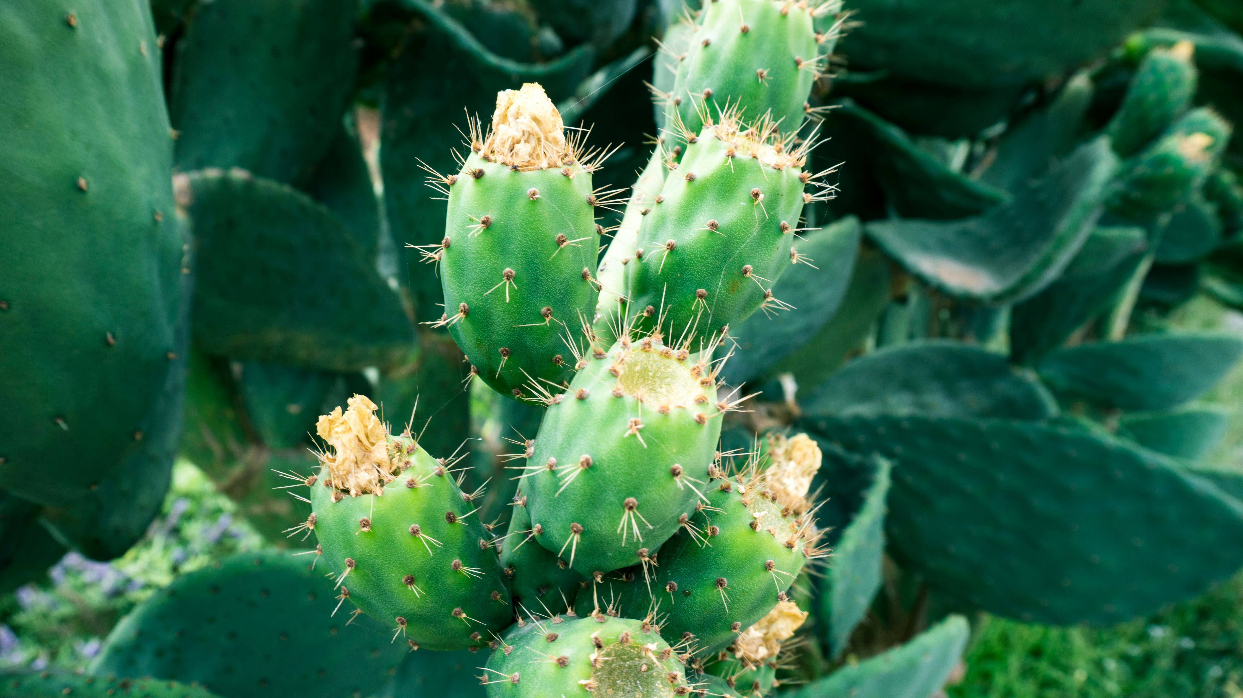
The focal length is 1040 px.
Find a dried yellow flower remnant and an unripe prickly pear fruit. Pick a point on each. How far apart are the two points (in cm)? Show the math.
Dried yellow flower remnant: at (356, 448), depth: about 26.5 cm
Unripe prickly pear fruit: at (518, 245), depth: about 27.2 cm
Offset in the image plane: about 6.7 cm
Depth offset = 27.2 - 26.5 = 0.7 cm
Total distance = sqrt(offset in the image plane^2 + depth offset^2) = sqrt(6.7^2 + 0.7^2) = 6.7 cm
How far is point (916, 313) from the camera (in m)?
0.934
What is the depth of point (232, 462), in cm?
71.7
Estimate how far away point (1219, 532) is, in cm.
59.5
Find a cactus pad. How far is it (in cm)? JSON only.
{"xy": [1007, 234], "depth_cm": 71.3}
